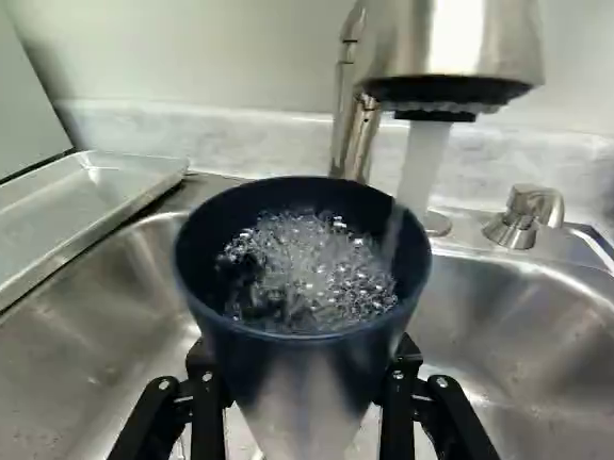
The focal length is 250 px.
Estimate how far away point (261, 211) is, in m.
0.124
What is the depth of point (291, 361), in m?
0.068
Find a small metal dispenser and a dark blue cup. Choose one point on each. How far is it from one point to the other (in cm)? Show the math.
Small metal dispenser: pixel (526, 216), depth ≈ 26.3 cm
Dark blue cup: pixel (302, 367), depth ≈ 7.0 cm
Gap across the image ≈ 24.9 cm
Depth gap = 26.3 − 7.0 = 19.3 cm
Straight-line distance = √(gap across the image² + depth gap²) = √(24.9² + 19.3²) = 31.5 cm
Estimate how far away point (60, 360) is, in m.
0.273
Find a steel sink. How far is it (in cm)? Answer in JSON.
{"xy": [47, 395], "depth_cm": 25.9}
